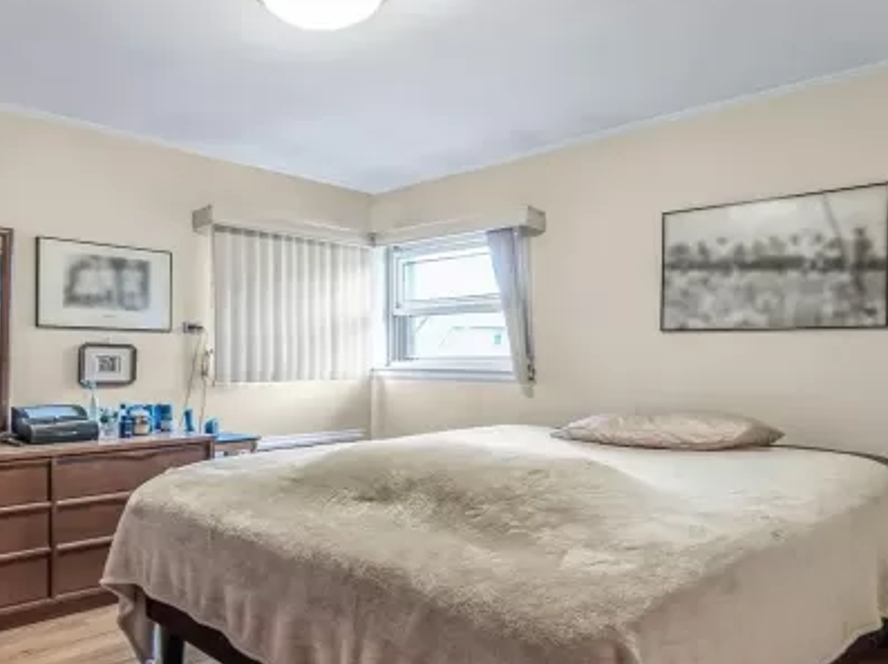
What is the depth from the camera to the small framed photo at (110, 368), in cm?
376.8
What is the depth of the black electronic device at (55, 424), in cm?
325.2
